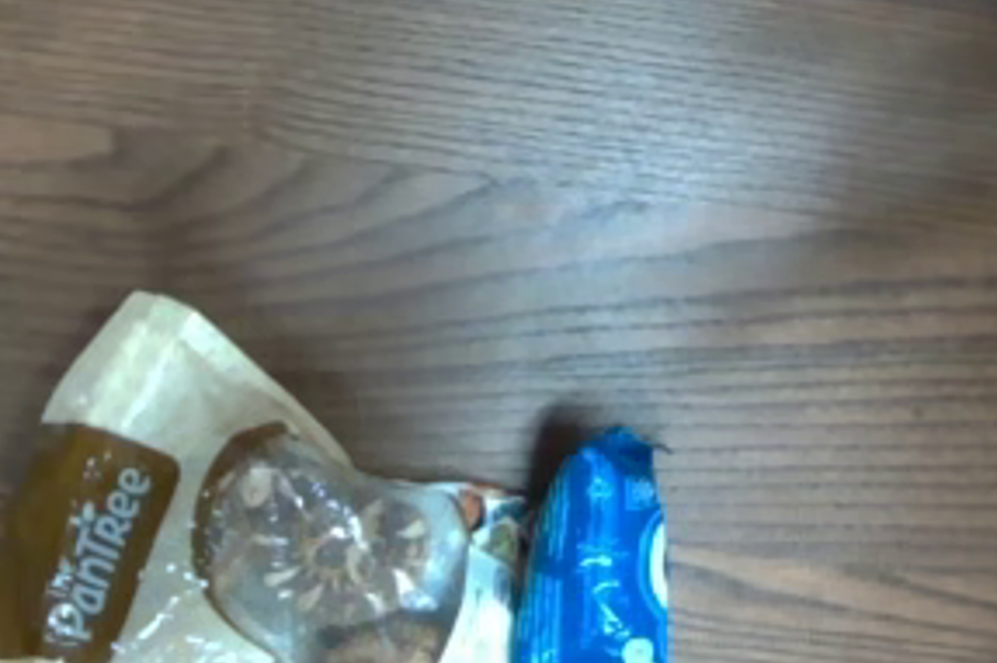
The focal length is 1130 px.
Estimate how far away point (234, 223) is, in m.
0.394
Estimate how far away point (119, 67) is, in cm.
39.5
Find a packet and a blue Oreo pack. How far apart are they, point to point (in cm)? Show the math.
Packet: pixel (224, 626), depth ≈ 34.9 cm
Blue Oreo pack: pixel (592, 602), depth ≈ 35.0 cm
Offset in the image plane ≈ 11.4 cm
Depth offset = 35.0 − 34.9 = 0.1 cm
Distance = √(offset in the image plane² + depth offset²) = √(11.4² + 0.1²) = 11.4 cm
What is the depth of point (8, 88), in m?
0.393
